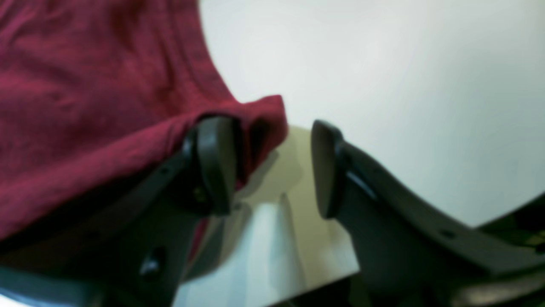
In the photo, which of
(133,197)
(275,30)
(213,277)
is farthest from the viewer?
(275,30)

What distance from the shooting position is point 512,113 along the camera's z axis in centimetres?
20.0

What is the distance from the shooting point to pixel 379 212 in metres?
0.067

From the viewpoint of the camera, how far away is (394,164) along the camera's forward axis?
0.547 feet

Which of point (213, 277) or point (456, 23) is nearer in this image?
point (213, 277)

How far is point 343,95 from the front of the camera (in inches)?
6.71

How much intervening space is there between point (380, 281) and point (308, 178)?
8.5 cm

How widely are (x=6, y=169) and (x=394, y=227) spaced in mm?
178

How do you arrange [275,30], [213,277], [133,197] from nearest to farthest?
[133,197] < [213,277] < [275,30]

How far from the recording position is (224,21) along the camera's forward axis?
163 millimetres

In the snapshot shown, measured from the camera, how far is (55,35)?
136 millimetres

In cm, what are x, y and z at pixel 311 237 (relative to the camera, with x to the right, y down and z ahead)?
(2.4, 5.1, 14.3)

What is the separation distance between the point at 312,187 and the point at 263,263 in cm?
5.5

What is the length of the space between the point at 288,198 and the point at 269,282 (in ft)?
0.160

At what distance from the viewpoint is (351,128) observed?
16.6cm

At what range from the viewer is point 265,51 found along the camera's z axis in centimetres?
16.5

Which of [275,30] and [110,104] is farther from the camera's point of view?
[275,30]

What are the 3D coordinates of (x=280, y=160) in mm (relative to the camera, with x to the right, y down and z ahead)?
(5, 4, 151)

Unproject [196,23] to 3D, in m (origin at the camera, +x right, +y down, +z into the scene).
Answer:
(-0.053, -0.090, 0.160)

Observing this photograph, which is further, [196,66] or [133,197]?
[196,66]

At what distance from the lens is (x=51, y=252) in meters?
0.048

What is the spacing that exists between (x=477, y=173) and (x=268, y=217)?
0.167m

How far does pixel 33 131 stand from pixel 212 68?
10.1cm
